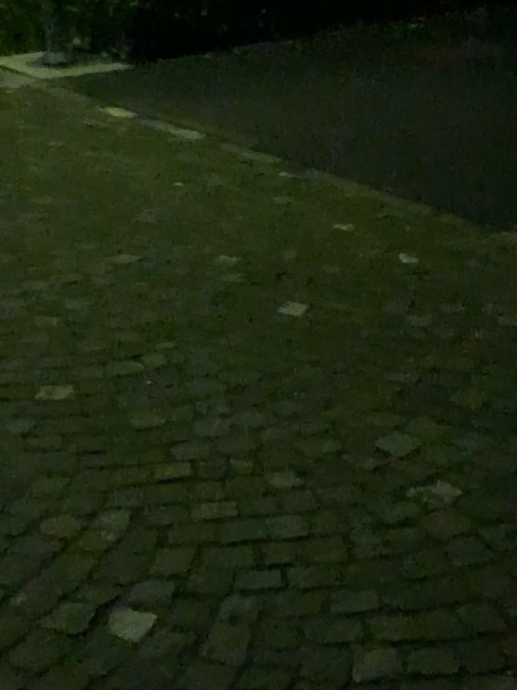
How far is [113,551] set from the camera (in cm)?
230

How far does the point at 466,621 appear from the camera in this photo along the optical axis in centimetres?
205

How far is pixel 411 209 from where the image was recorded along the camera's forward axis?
14.0 ft

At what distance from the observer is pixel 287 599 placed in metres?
2.12

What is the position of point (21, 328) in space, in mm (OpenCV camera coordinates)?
(-685, -45, 3371)

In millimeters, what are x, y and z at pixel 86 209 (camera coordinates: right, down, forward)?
(-646, -506, 4416)

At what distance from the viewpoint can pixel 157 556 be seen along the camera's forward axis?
2.28 metres

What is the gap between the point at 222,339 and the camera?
10.7ft

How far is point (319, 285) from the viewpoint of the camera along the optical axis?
361cm

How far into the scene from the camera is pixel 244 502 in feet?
8.05

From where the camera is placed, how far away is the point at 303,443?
8.81ft
